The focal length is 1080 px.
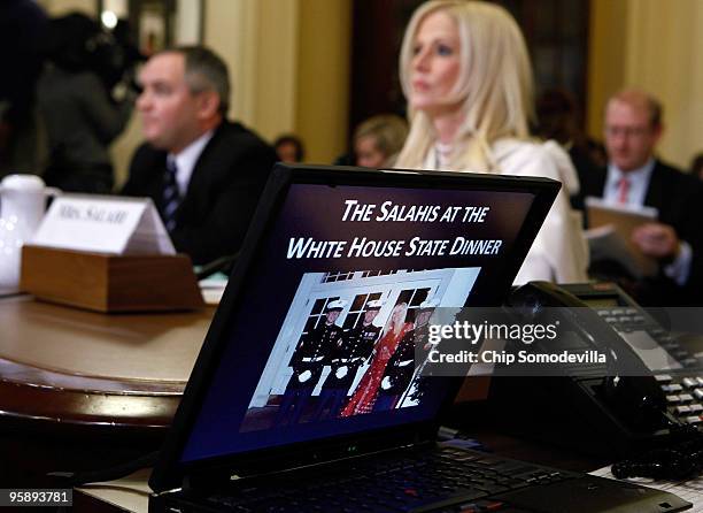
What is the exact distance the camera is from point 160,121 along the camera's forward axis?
3.70m

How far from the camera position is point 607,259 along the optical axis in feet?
10.9

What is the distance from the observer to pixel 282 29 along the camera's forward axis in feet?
22.4

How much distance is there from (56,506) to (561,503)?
1.57 feet

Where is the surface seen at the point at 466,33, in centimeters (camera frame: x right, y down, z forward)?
(28, -54, 263)

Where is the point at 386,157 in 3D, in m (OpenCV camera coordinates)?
(0.15, -0.42, 4.62)

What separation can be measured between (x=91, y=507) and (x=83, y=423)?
3.2 inches

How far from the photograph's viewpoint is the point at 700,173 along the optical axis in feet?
19.1

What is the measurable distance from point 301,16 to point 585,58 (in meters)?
1.91

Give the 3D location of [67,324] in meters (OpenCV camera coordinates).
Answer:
(-0.40, 0.10, 1.51)

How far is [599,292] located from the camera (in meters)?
1.20

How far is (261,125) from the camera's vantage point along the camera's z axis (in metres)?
6.79

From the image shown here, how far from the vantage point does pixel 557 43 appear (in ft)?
23.7

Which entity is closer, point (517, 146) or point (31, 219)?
point (31, 219)

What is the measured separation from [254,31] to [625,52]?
2388 mm

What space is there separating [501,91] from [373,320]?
5.94 ft

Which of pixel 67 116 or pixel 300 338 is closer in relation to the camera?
pixel 300 338

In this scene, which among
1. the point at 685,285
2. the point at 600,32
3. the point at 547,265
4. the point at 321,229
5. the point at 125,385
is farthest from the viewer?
the point at 600,32

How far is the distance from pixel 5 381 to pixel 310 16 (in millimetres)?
6497

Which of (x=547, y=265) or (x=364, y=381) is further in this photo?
(x=547, y=265)

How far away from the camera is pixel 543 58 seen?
731 centimetres

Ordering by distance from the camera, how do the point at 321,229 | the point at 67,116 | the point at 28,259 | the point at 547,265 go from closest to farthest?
the point at 321,229
the point at 28,259
the point at 547,265
the point at 67,116

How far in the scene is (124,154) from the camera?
6.04 meters
